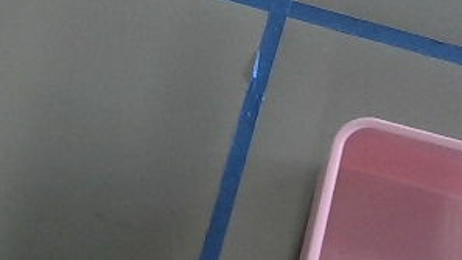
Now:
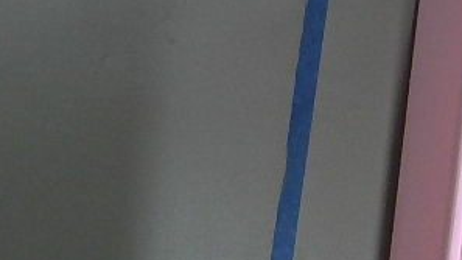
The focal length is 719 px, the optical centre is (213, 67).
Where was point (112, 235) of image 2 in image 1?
out of view
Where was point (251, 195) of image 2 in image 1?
out of view
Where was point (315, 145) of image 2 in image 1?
out of view
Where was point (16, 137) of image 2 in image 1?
out of view
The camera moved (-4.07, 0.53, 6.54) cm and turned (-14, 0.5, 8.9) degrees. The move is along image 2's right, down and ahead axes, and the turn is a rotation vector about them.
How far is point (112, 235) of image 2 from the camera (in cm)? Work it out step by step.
Same point in image 1: out of view, so can't triangulate
Depth ≈ 33.3 cm
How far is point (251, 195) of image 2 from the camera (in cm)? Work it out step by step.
Same point in image 1: out of view, so can't triangulate
Depth ≈ 33.2 cm
